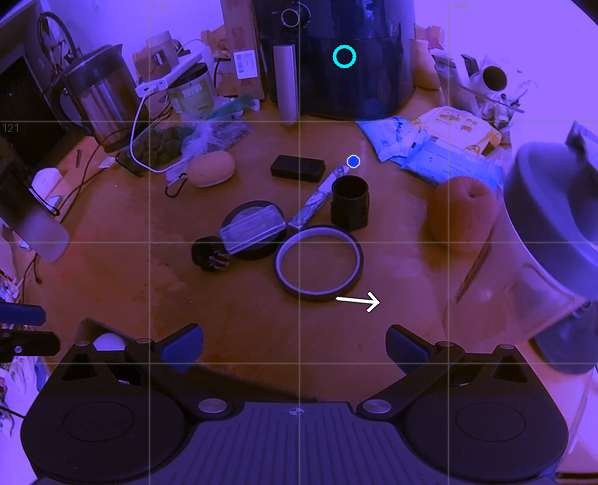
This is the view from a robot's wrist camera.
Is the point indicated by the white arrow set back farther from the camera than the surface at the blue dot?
Nope.

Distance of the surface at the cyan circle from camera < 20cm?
Nope.

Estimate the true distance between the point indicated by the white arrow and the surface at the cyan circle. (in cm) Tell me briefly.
That's roughly 34.3cm.

